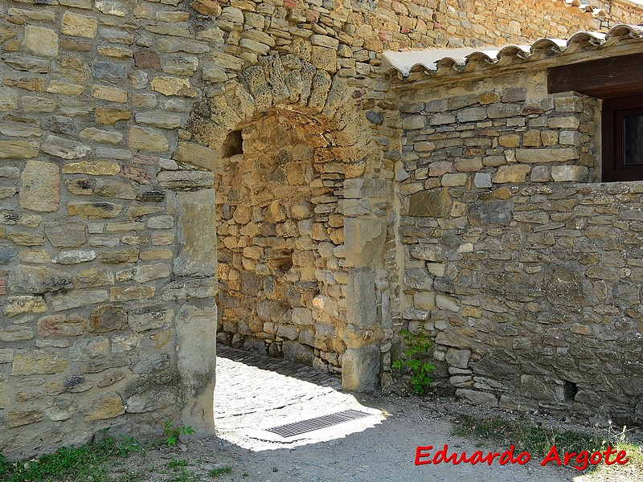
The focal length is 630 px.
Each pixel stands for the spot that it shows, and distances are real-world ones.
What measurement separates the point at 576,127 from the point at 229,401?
3.71 m

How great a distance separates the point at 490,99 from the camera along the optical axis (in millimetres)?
5254

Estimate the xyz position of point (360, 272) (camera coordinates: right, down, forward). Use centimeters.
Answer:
(35, 29, 568)

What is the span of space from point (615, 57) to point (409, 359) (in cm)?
305

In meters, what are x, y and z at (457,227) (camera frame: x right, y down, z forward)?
(1.20, -0.12, 5.52)

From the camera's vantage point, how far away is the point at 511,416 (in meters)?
5.12

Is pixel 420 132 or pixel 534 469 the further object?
pixel 420 132

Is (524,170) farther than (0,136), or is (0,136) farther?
(524,170)

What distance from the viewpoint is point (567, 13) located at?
8.48 metres

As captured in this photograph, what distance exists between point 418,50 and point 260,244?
2.58 m

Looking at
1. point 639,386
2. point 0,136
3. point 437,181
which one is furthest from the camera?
point 437,181

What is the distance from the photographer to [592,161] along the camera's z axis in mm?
5055

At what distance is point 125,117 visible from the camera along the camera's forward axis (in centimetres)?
418

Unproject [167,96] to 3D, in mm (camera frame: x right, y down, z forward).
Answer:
(-1069, -1002, 4367)

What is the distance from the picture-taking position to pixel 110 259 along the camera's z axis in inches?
163

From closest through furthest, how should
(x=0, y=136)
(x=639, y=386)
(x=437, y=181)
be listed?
1. (x=0, y=136)
2. (x=639, y=386)
3. (x=437, y=181)

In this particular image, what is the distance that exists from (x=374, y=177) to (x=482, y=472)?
272 cm

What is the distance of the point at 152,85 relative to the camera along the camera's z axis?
4.29 metres

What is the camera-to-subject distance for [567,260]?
193 inches

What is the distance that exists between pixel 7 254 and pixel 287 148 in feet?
10.4

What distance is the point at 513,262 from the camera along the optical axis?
5.20 metres

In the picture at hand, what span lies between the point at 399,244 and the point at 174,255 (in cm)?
235

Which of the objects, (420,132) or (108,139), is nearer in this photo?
(108,139)
